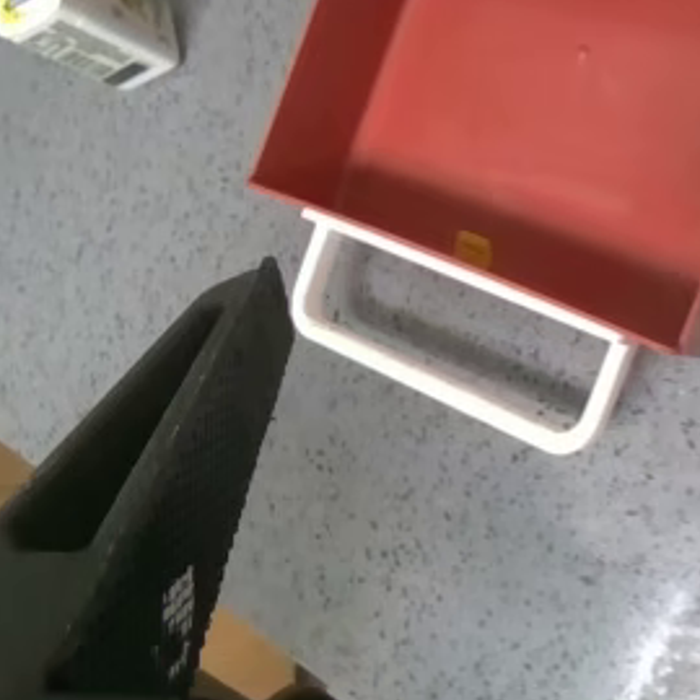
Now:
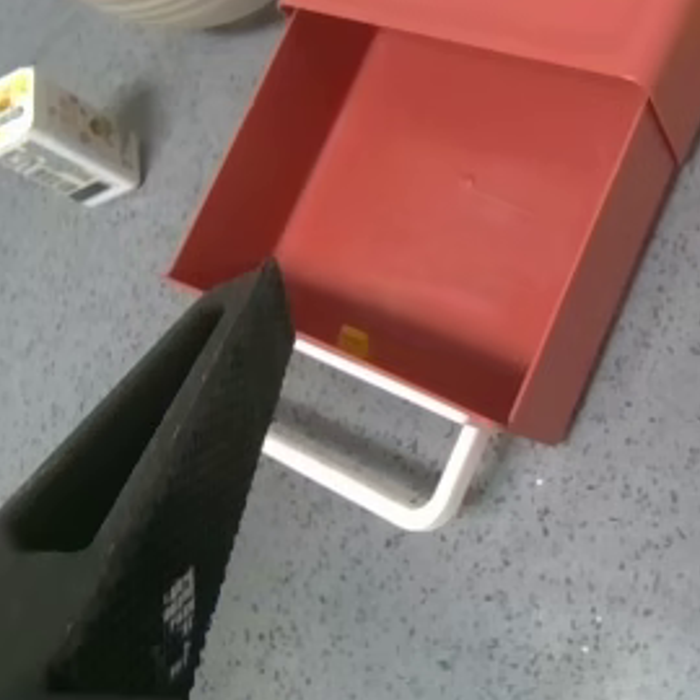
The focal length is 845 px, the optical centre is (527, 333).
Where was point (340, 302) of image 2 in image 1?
[437, 196]
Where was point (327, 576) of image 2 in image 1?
[450, 493]
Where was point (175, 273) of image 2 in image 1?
[253, 176]
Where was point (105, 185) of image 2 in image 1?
[142, 66]
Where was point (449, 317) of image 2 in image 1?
[567, 213]
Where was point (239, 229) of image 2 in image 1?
[319, 119]
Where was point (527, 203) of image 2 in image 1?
[652, 79]
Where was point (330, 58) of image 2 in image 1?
out of view
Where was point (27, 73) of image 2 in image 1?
out of view
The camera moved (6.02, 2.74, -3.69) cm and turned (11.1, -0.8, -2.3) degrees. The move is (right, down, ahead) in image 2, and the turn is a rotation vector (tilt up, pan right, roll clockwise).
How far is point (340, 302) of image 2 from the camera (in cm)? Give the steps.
Same point in image 1: (437, 196)
Lens distortion: small
With the camera's turn undone = (437, 196) rotated by (-11.1, 0.8, 2.3) degrees = (452, 358)
Disparity in x = 452 - 340 = 112 px
Pixels from centre = 452 - 527 = -75 px
Depth = (focal length × move right - pixels from centre × move ahead) / disparity = (845 × 6.02 - (-75) × (-3.69)) / 112 = (5086.9 - 276.75) / 112 = 4810.15 / 112 = 42.9 cm
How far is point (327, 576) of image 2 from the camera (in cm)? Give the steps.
Same point in image 1: (450, 493)
Lens distortion: small
With the camera's turn undone = (450, 493) rotated by (-11.1, 0.8, 2.3) degrees = (448, 668)
Disparity in x = 448 - 327 = 121 px
Pixels from centre = 448 - 527 = -79 px
Depth = (focal length × move right - pixels from centre × move ahead) / disparity = (845 × 6.02 - (-79) × (-3.69)) / 121 = (5086.9 - 291.51) / 121 = 4795.39 / 121 = 39.6 cm
